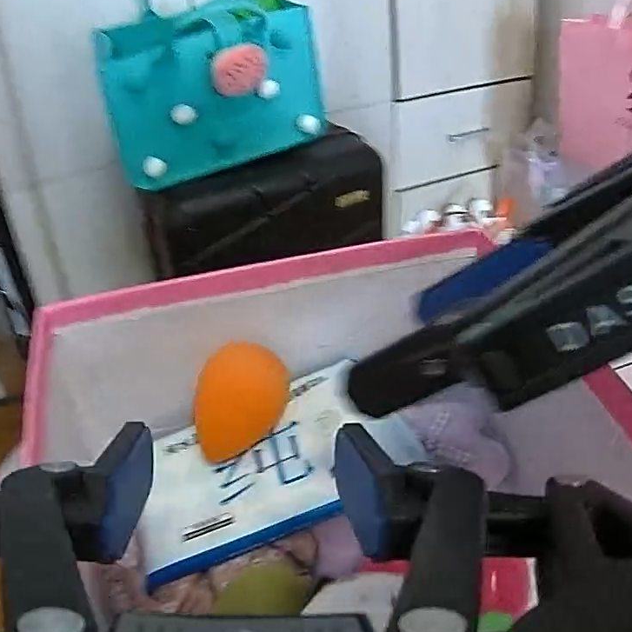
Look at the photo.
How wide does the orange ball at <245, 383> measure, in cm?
About 4.0 centimeters across.
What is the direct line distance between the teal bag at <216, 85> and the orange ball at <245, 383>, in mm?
approx 616 millimeters
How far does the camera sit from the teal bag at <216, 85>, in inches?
The camera is 32.0 inches from the teal bag at <216, 85>.
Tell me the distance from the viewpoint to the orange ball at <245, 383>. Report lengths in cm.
Around 27.7 centimeters.
